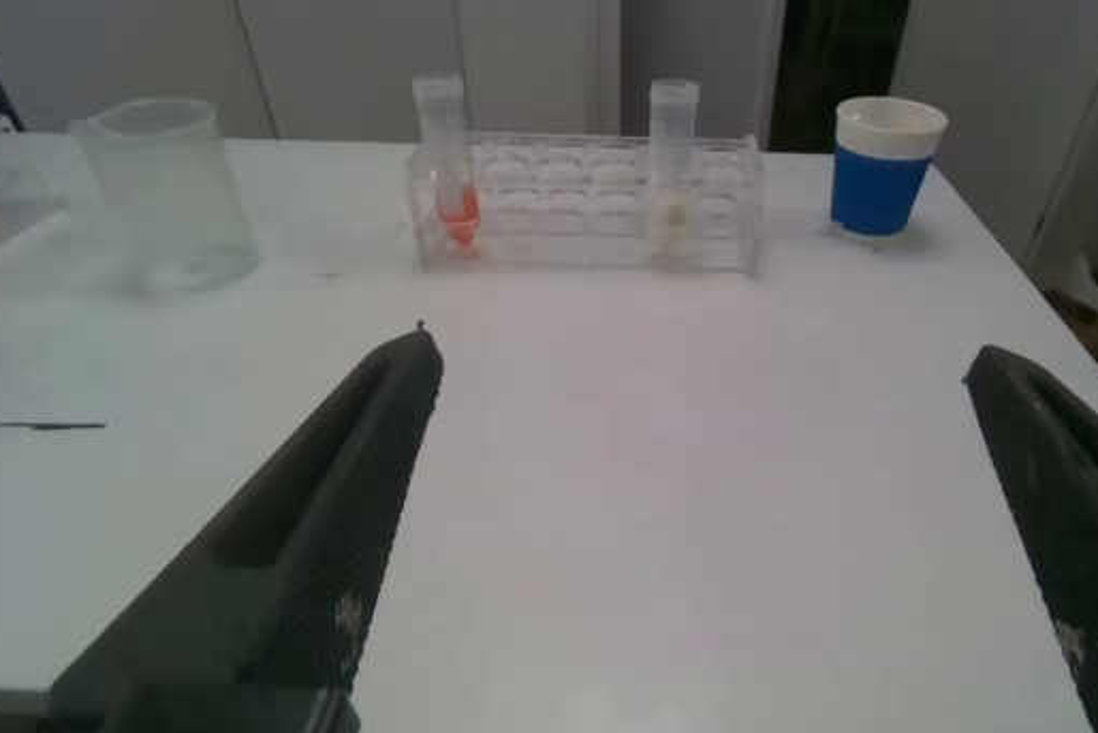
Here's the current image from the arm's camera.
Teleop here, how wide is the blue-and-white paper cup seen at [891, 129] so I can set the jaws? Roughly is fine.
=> About 6 centimeters.
